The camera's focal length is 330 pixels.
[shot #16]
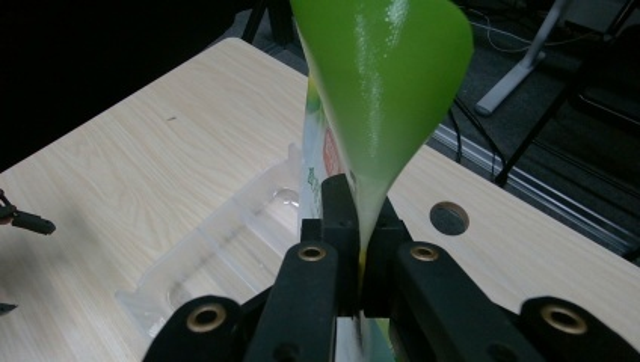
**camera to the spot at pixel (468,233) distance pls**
40.6 cm from the camera.

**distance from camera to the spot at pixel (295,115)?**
About 53.4 cm from the camera.

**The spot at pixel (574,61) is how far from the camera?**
That's 144.8 cm.

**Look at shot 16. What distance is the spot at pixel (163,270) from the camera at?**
It's about 36.3 cm away.

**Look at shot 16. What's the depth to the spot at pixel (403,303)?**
7.3 cm or so.

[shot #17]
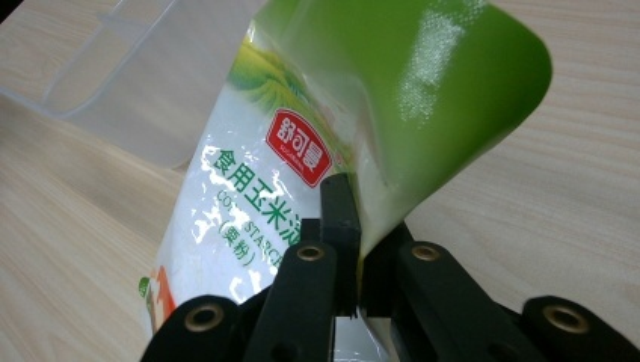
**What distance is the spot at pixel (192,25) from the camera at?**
Estimated at 20.5 cm.

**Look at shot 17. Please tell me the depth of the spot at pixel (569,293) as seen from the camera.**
15.6 cm or so.

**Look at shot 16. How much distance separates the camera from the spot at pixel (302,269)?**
Approximately 6.9 cm.

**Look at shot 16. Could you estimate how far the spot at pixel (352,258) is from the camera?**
Looks like 8.3 cm.

